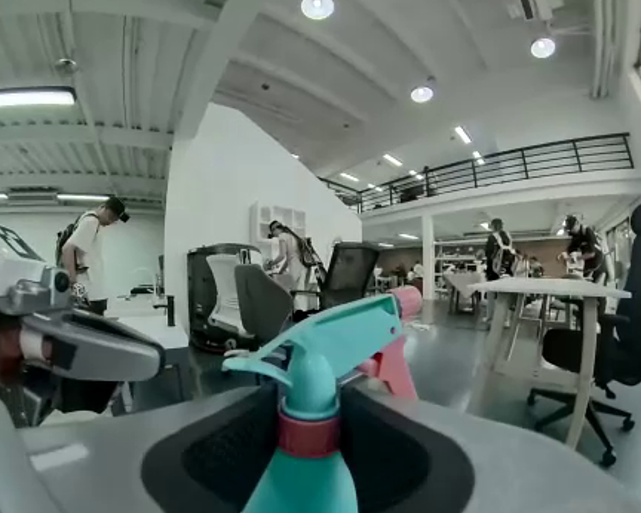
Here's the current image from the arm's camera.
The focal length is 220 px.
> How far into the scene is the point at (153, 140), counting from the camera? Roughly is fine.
90 in
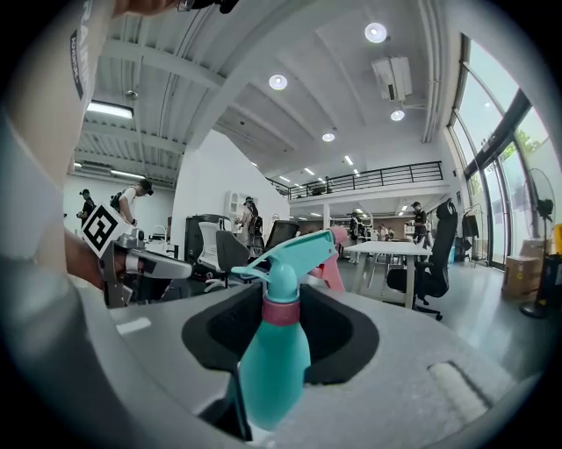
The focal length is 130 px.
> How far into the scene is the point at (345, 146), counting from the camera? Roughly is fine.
223 in
